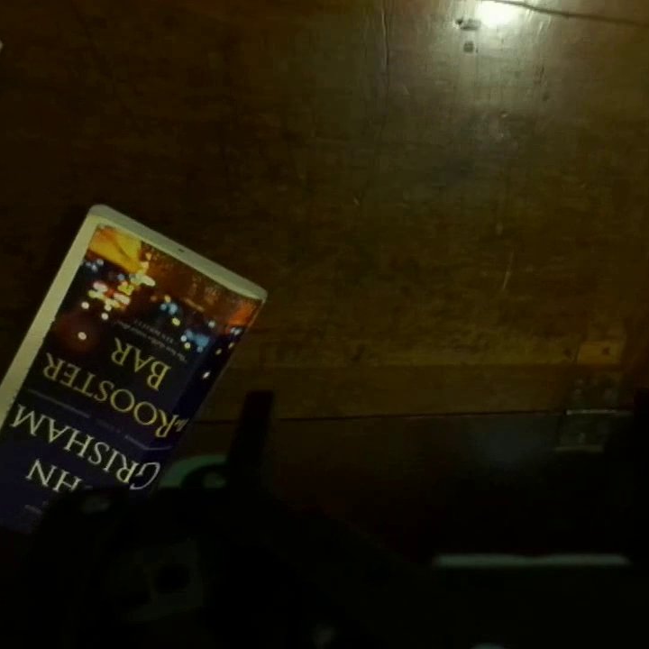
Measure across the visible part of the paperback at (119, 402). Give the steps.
Physical size ~ 10.1 cm
Edge pixels: (18, 350), (181, 434)
Size in pixels = sqrt((181 - 18)**2 + (434 - 350)**2) = 183 px
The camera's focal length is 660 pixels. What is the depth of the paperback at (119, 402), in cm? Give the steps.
Distance = focal length * physical size / size in pixels = 660 * 10.1 / 183 = 36.4 cm
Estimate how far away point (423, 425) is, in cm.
46.0
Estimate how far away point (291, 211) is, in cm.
39.0
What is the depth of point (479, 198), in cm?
41.0
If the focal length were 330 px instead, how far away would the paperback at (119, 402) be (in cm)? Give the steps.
Distance = focal length * physical size / size in pixels = 330 * 10.1 / 183 = 18.2 cm
